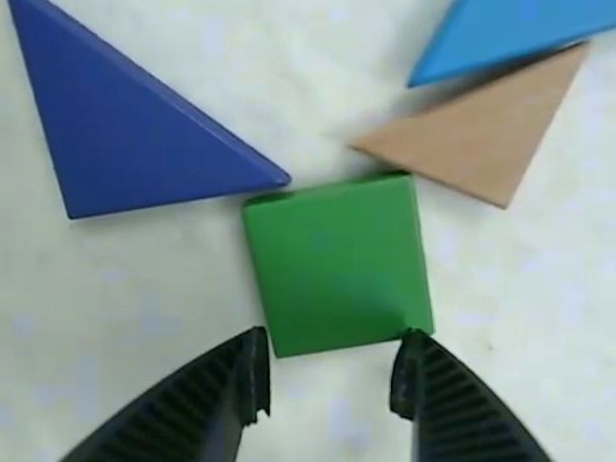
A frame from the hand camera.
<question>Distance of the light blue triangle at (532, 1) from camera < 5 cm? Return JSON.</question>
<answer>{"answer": false}</answer>
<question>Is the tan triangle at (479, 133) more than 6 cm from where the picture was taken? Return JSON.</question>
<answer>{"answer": true}</answer>
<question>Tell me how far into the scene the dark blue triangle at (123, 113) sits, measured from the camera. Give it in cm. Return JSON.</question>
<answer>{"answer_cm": 11.7}</answer>
